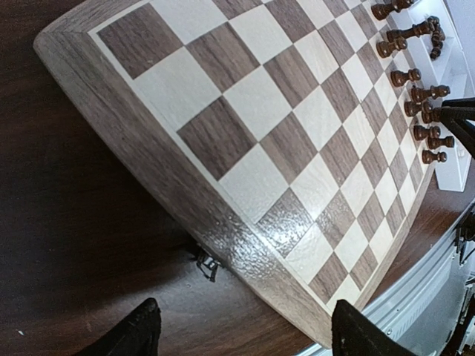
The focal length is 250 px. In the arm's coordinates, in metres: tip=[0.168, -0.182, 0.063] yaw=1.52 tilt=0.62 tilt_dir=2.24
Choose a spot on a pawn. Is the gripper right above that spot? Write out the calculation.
Pawn: at (429, 157)
Spot straight below the gripper: (209, 279)
Offset right in the picture ≈ 0.231 m
Offset up in the picture ≈ 0.080 m
Picture right, in the arm's axes = (cos(yaw), sin(yaw)) = (cos(1.52), sin(1.52)) = (0.051, 0.999)
Picture up, in the arm's axes = (-sin(yaw), cos(yaw)) = (-0.999, 0.051)
Move = offset right × picture right + offset up × picture up = 0.231 × (0.051, 0.999) + 0.080 × (-0.999, 0.051) = (-0.068, 0.235) m
Goal = tip + move = (0.168, -0.182) + (-0.068, 0.235) = (0.100, 0.053) m
Distance to move = √((-0.068)² + 0.235²) = 0.245 m
Lined up (within 0.02 m)? 0.245 ≥ 0.02, so no
